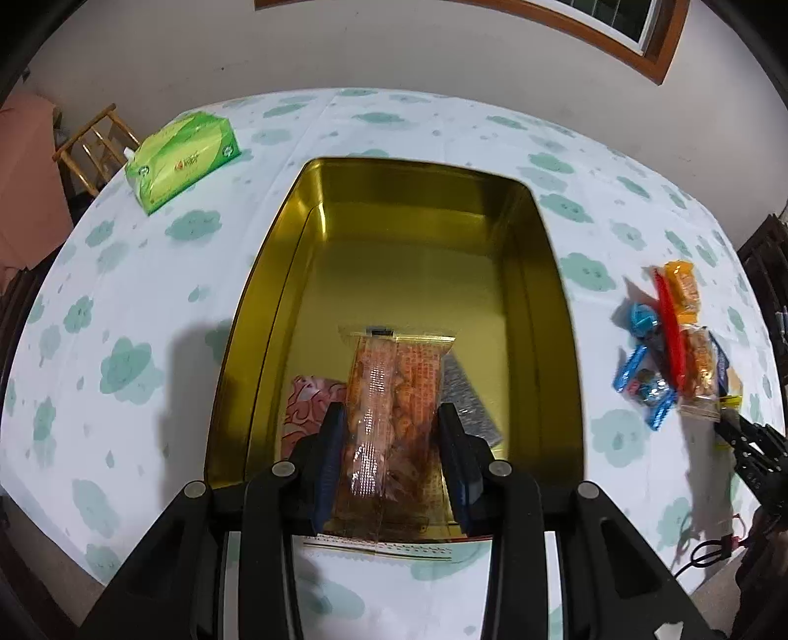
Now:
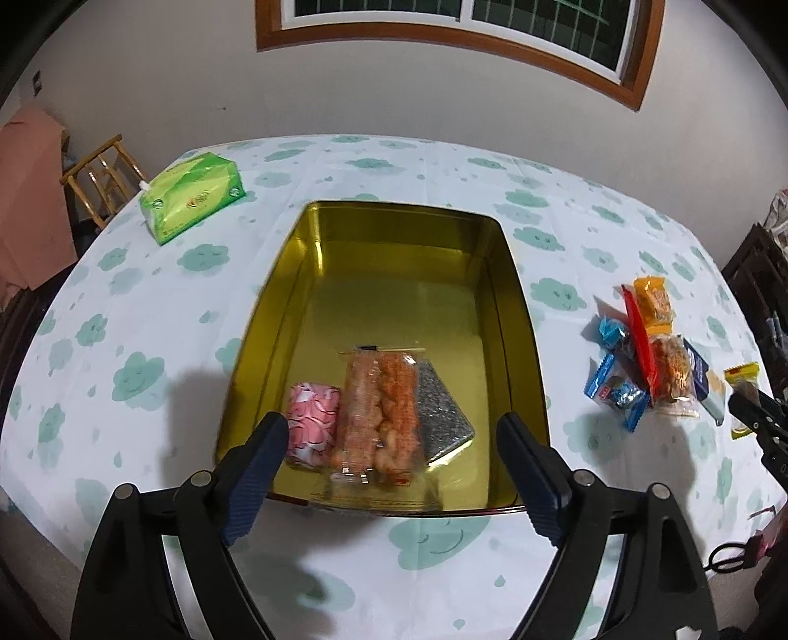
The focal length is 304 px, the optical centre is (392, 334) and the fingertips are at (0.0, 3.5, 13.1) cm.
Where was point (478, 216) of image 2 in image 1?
[503, 179]
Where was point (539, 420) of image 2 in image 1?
[572, 419]
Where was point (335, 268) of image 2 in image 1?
[340, 233]
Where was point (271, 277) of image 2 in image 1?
[267, 245]
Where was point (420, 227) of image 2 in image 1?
[437, 187]
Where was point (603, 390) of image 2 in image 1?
[632, 384]
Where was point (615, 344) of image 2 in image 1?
[646, 334]
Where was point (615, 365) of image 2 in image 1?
[646, 357]
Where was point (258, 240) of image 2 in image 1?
[254, 203]
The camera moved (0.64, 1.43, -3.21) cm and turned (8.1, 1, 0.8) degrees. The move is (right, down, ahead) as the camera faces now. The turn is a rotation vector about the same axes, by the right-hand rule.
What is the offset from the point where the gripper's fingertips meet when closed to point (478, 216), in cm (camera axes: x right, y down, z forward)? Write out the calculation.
In image 1: (503, 179)
Lens distortion: too large to triangulate
Depth by eye ≈ 25.2 cm
Right of the camera ≈ 7.8 cm
Down from the camera ≈ -10.6 cm
Offset = (right, down, depth) - fingertips = (7.8, -10.6, 25.2) - (0.0, 3.5, 13.1) = (7.8, -14.1, 12.1) cm
If I closed now, would that point be between the fingertips? no
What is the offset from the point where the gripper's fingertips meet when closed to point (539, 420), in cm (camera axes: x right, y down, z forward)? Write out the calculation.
In image 1: (572, 419)
Lens distortion: too large to triangulate
Depth by eye ≈ 15.4 cm
Right of the camera ≈ 8.3 cm
Down from the camera ≈ 4.9 cm
Offset = (right, down, depth) - fingertips = (8.3, 4.9, 15.4) - (0.0, 3.5, 13.1) = (8.3, 1.4, 2.3) cm
If I closed now, would that point be between the fingertips? no
